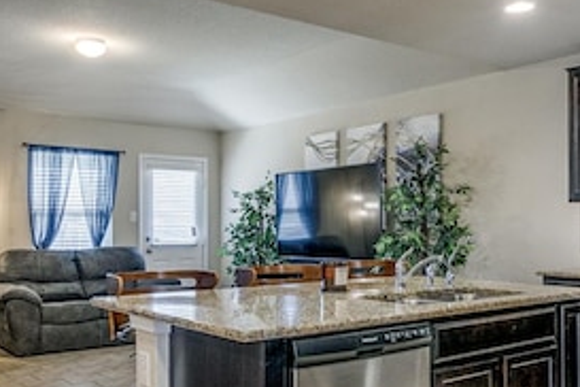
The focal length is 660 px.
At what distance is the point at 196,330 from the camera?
7.51 feet

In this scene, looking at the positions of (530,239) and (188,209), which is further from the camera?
(188,209)

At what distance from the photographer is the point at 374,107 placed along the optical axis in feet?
22.3

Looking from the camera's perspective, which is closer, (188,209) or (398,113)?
(398,113)

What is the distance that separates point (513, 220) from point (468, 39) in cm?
165

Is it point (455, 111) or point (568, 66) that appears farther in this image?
point (455, 111)

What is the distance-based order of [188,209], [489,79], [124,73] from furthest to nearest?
1. [188,209]
2. [124,73]
3. [489,79]

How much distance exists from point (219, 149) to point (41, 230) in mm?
2630

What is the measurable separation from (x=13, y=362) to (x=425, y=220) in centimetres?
403

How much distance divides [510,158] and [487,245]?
77 centimetres

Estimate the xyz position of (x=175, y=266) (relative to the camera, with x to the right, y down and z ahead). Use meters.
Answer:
(-1.51, 0.99, 8.76)

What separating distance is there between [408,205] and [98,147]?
4.26m

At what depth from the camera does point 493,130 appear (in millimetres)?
5562

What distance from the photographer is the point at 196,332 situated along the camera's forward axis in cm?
238

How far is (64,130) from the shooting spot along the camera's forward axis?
8.04 meters

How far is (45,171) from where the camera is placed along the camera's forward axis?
25.8ft

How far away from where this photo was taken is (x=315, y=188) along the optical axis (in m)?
7.13

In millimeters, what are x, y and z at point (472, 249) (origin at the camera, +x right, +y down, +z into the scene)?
(1610, 498, 5667)

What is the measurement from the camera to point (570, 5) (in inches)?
150

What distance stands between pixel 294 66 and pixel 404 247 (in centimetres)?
216

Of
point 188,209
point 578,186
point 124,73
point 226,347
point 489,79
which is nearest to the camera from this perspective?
point 226,347

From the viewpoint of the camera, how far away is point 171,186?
28.9 feet

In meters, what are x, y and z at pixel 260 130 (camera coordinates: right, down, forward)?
(-0.37, -0.79, 8.48)
